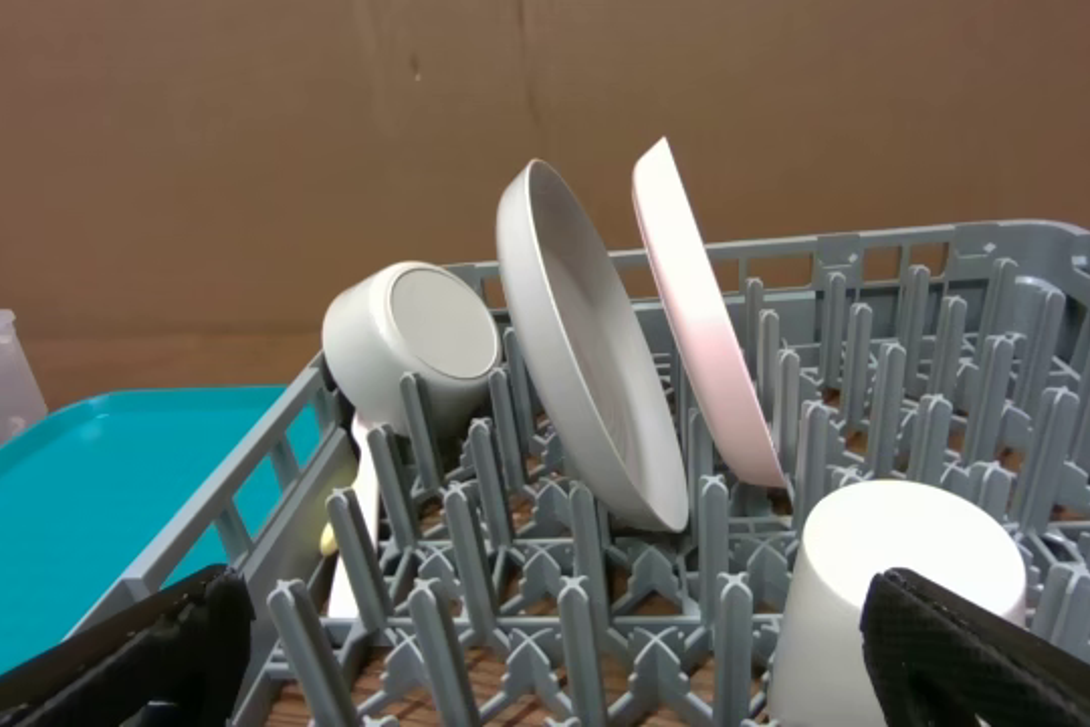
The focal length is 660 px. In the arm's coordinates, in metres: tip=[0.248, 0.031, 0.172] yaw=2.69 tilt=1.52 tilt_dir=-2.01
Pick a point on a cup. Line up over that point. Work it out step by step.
Cup: pixel (895, 530)
Spot straight below the gripper: below the picture
Error right in the picture ≈ 0.092 m
Error up in the picture ≈ 0.079 m
Picture right, in the arm's axes = (cos(yaw), sin(yaw)) = (cos(2.69), sin(2.69)) = (-0.900, 0.436)
Picture up, in the arm's axes = (-sin(yaw), cos(yaw)) = (-0.436, -0.900)
Move = error right × picture right + error up × picture up = 0.092 × (-0.900, 0.436) + 0.079 × (-0.436, -0.900) = (-0.117, -0.031) m
Goal = tip + move = (0.248, 0.031) + (-0.117, -0.031) = (0.131, 0.000) m
Length of the move = √((-0.117)² + (-0.031)²) = 0.121 m
Lined up before the move (within 0.02 m)? 0.121 ≥ 0.02, so no
